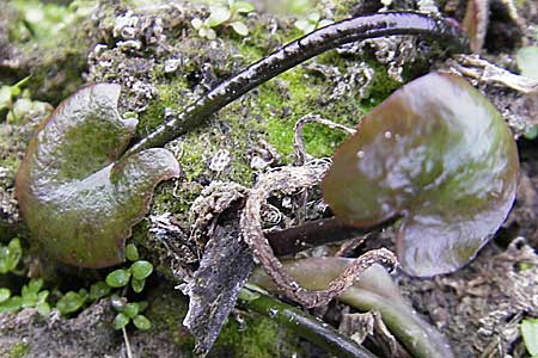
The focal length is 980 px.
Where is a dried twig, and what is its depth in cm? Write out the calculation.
Position in the image: (266, 251)
Edges: (258, 180), (338, 294)
Size in pixels = √((338 − 258)² + (294 − 180)²) = 139 px
Physical size ≈ 2.0 cm
Depth = focal length × physical size / size in pixels = 980 × 2.0 / 139 = 14.1 cm
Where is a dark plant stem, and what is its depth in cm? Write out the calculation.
Position in the image: (303, 55)
Edges: (126, 153), (444, 19)
Size in pixels = √((444 − 126)² + (153 − 19)²) = 345 px
Physical size ≈ 5.4 cm
Depth = focal length × physical size / size in pixels = 980 × 5.4 / 345 = 15.3 cm
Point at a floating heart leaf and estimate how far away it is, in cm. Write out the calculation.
Position in the image: (428, 173)
Edges: (397, 252), (471, 87)
Size in pixels = √((471 − 397)² + (252 − 87)²) = 181 px
Physical size ≈ 2.3 cm
Depth = focal length × physical size / size in pixels = 980 × 2.3 / 181 = 12.5 cm
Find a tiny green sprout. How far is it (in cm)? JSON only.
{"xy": [129, 314], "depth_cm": 15.5}
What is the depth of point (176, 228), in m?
0.148
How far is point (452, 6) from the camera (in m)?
0.172
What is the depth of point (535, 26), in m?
0.174
